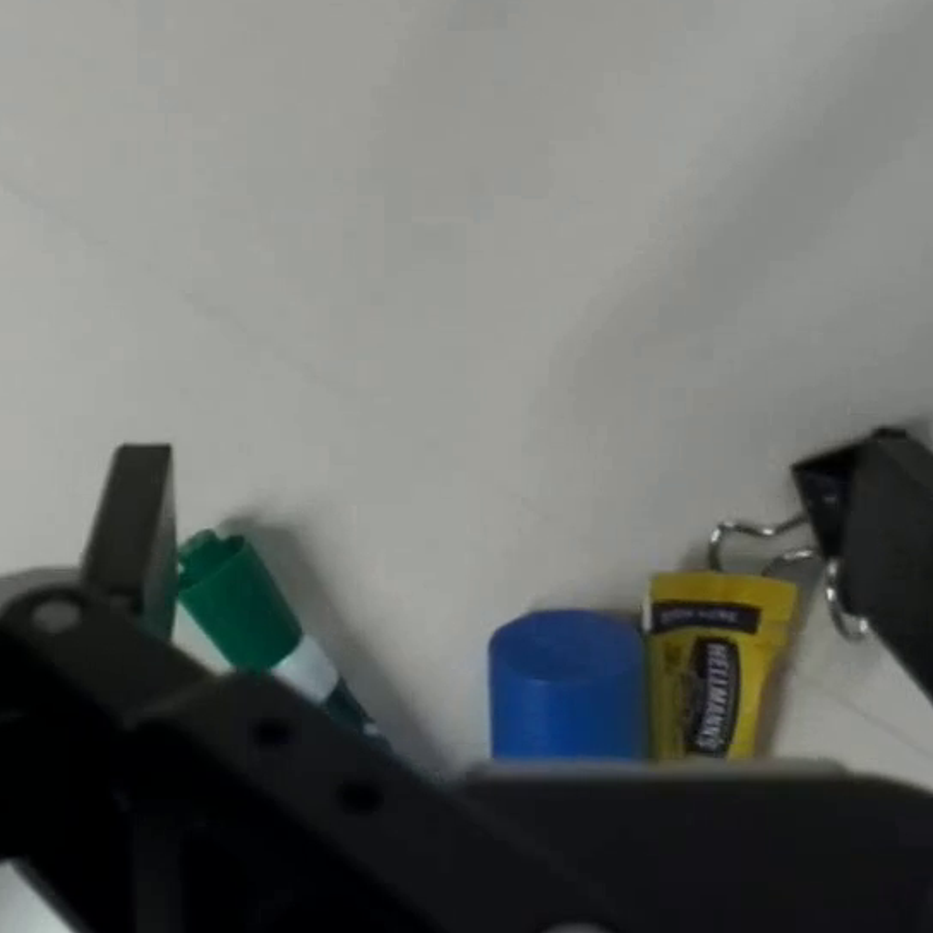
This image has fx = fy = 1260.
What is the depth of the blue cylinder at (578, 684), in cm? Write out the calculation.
Real size ≈ 2.8 cm
Edges: (489, 686), (644, 684)
Size in the image = √((644 - 489)² + (686 - 684)²) = 155 px
Depth = focal length × real size / size in the image = 1260 × 2.8 / 155 = 22.8 cm
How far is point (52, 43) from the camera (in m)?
0.231
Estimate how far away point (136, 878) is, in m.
0.099
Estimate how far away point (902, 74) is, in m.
0.218
